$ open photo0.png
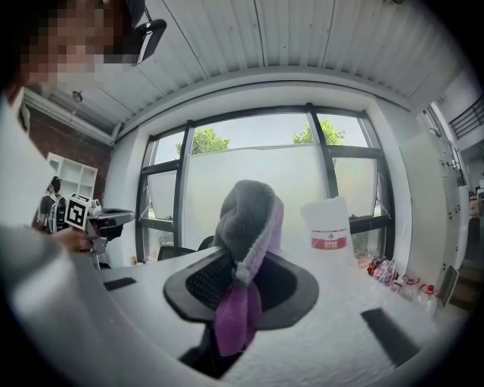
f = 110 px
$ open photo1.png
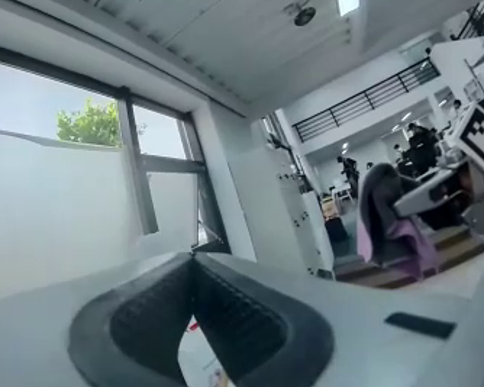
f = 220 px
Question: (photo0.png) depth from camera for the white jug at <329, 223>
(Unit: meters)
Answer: 0.496

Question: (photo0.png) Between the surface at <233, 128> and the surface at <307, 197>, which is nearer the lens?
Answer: surface at <307, 197>

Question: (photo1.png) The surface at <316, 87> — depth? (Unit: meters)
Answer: 2.860

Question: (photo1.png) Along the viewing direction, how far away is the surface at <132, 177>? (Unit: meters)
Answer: 1.469

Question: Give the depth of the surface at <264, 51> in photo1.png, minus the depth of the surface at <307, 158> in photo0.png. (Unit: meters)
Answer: 1.039

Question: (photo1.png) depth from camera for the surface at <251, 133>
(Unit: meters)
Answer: 3.352

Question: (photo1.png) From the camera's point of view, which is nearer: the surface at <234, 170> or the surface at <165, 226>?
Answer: surface at <165, 226>

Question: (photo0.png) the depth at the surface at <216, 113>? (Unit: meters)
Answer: 1.392

